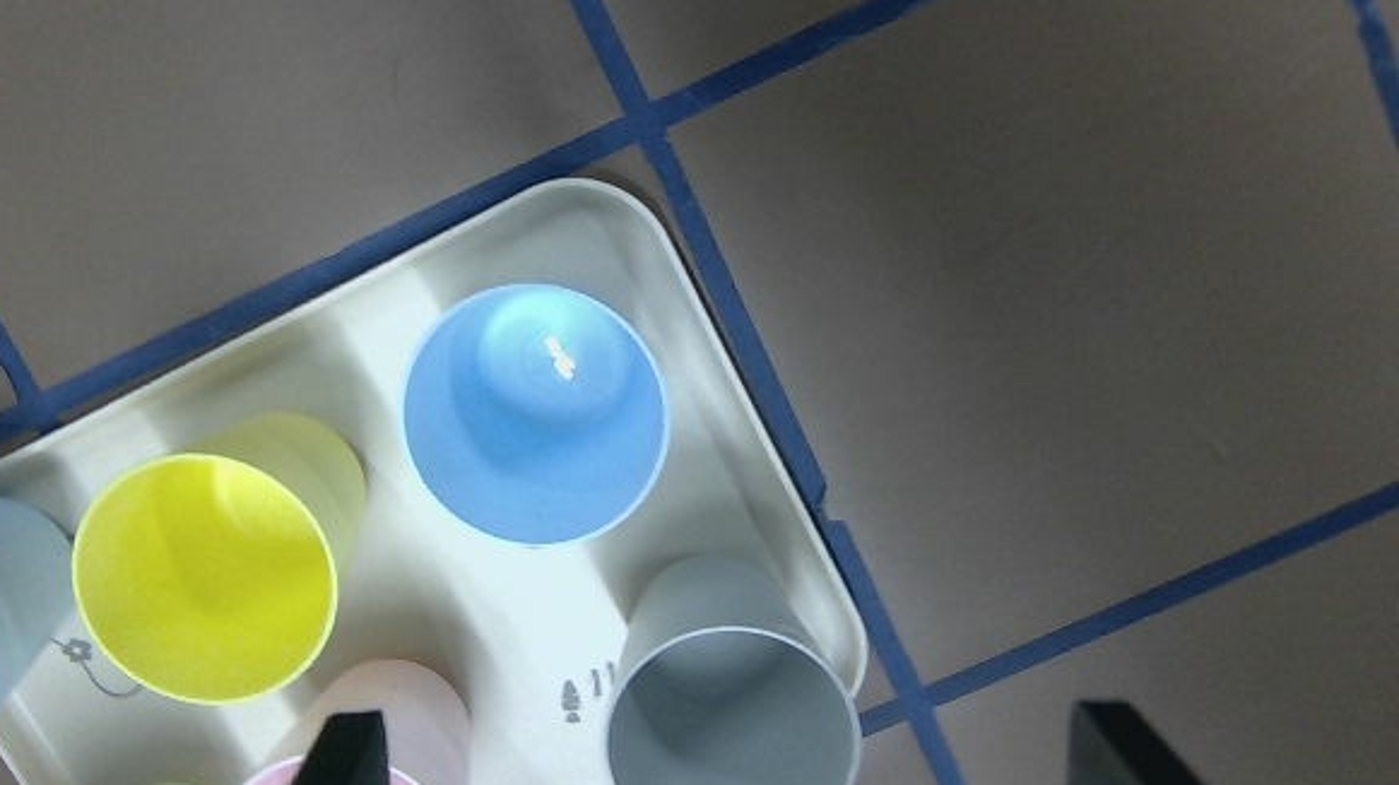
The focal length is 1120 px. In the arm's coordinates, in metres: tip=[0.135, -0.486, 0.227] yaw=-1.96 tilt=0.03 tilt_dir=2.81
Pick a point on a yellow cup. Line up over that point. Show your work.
Yellow cup: pixel (208, 557)
Spot straight below the gripper: (673, 398)
Gap right in the picture ~ -0.156 m
Gap up in the picture ~ -0.042 m
Picture right, in the arm's axes = (cos(yaw), sin(yaw)) = (cos(-1.96), sin(-1.96)) = (-0.379, -0.925)
Picture up, in the arm's axes = (-sin(yaw), cos(yaw)) = (0.925, -0.379)
Move = gap right * picture right + gap up * picture up = -0.156 * (-0.379, -0.925) + (-0.042) * (0.925, -0.379) = (0.020, 0.160) m
New position = tip + move = (0.135, -0.486) + (0.020, 0.160) = (0.155, -0.326) m
Distance to move = sqrt(0.020**2 + 0.160**2) = 0.161 m
Lined up before moving (within 0.02 m)? 0.161 >= 0.02, so no
